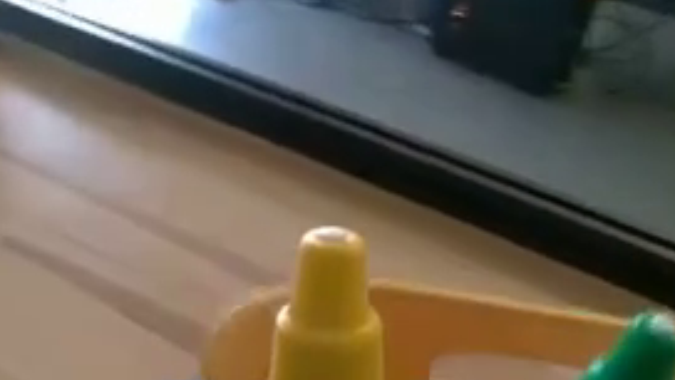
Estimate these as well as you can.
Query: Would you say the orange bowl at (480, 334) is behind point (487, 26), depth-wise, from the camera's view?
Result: No
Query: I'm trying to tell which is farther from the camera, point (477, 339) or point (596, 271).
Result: Point (596, 271)
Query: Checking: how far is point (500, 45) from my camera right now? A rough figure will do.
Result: 2764mm
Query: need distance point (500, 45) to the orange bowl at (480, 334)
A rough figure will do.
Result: 2683mm
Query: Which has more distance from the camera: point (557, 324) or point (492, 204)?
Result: Point (492, 204)
